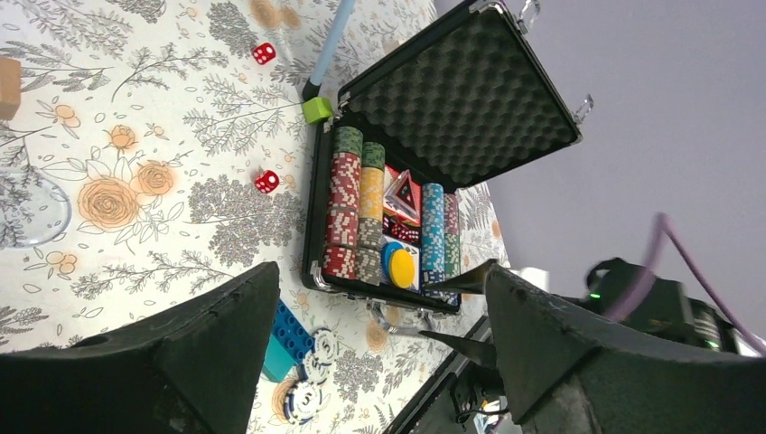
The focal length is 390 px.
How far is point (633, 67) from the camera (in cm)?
70.3
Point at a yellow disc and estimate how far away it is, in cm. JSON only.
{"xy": [400, 264], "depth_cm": 50.0}
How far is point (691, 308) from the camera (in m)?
0.304
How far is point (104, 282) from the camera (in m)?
0.281
